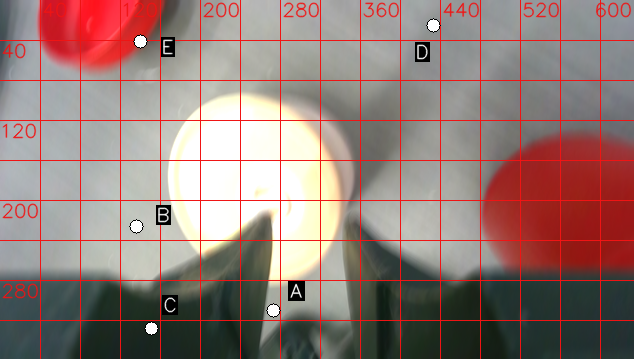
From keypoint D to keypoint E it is 20.2 centimeters.
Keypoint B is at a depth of 32.4 centimeters.
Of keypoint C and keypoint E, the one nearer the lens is keypoint C.
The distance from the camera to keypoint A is 30.6 centimeters.
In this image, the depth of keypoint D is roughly 21.4 centimeters.
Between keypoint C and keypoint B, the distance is 32.2 centimeters.
